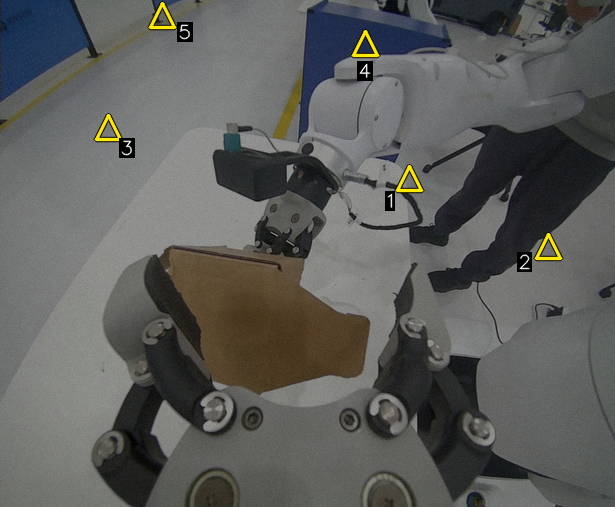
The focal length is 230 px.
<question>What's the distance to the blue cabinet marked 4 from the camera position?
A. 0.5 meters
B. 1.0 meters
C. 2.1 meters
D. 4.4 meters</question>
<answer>B</answer>
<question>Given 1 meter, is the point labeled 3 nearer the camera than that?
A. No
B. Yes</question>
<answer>A</answer>
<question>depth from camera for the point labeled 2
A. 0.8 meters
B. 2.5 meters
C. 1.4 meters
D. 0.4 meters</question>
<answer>C</answer>
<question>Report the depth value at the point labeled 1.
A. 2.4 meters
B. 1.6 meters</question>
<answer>B</answer>
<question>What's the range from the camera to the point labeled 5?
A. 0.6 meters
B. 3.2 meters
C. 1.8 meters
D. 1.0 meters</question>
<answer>B</answer>
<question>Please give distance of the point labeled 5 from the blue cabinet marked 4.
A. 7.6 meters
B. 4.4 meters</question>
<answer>B</answer>
